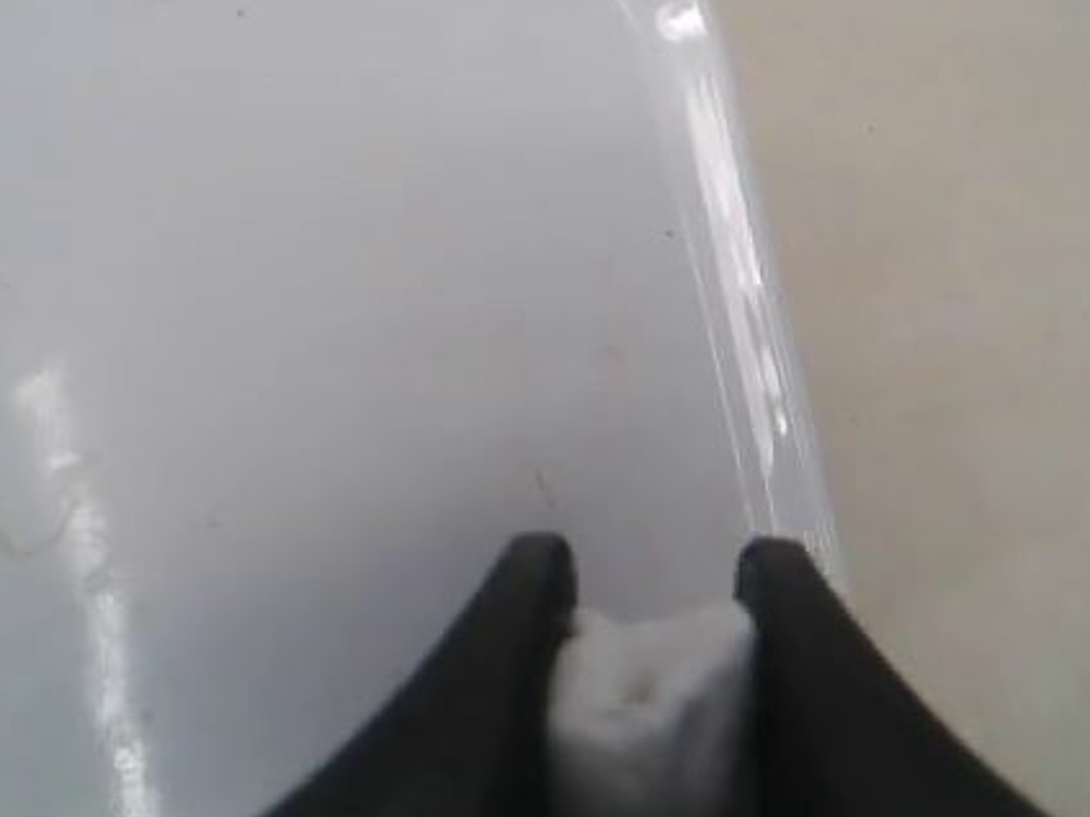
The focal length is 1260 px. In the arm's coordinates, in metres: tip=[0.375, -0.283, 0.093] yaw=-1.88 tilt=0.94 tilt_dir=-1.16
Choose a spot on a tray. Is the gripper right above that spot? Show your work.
Tray: pixel (727, 192)
Going straight down, the gripper lands at: (188, 599)
Error right in the image ≈ 0.116 m
Error up in the image ≈ 0.083 m
Image right, in the arm's axes = (cos(yaw), sin(yaw)) = (cos(-1.88), sin(-1.88)) = (-0.304, -0.953)
Image up, in the arm's axes = (-sin(yaw), cos(yaw)) = (0.953, -0.304)
Move = error right × image right + error up × image up = 0.116 × (-0.304, -0.953) + 0.083 × (0.953, -0.304) = (0.044, -0.136) m
New position = tip + move = (0.375, -0.283) + (0.044, -0.136) = (0.419, -0.419) m
Length of the move = √(0.044² + (-0.136)²) = 0.143 m
Lined up (within 0.02 m)? 0.143 ≥ 0.02, so no
